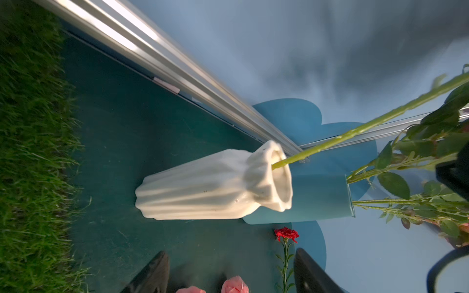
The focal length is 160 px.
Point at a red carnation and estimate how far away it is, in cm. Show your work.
Pixel: (285, 233)
Endpoints: (275, 233), (298, 235)
Apparent size = √((298 − 275)² + (235 − 233)²) = 23 px
Actual size ≈ 6.9 cm
Distance from the camera = focal length × actual size ÷ apparent size = 160 × 6.9 ÷ 23 = 48.0 cm
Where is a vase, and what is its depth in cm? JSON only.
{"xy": [218, 186], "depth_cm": 12.4}
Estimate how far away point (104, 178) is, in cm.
17.7
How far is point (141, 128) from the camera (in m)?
0.218
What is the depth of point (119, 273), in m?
0.173
